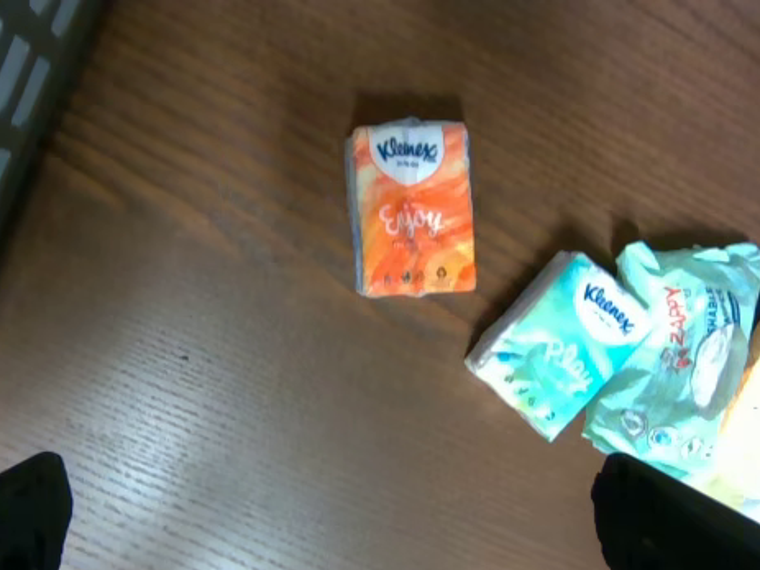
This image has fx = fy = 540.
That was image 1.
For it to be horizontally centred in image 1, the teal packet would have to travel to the left.
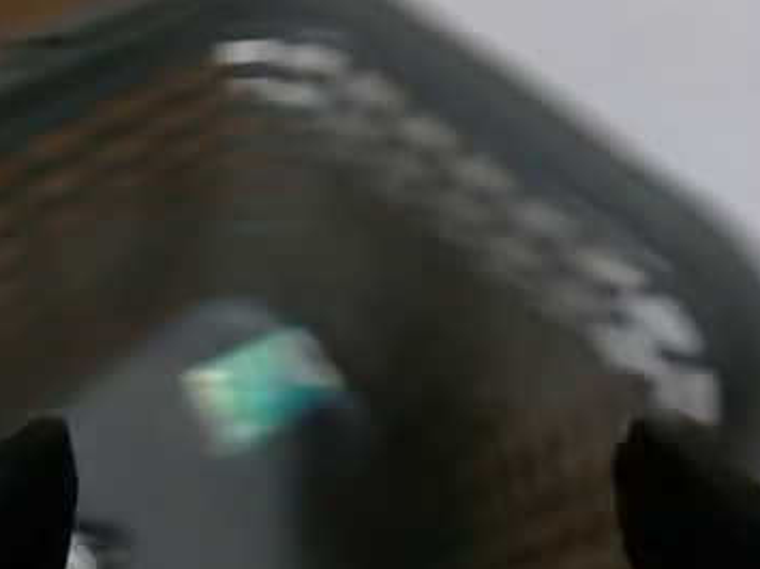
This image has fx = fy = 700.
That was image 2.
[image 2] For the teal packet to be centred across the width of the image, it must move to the right.
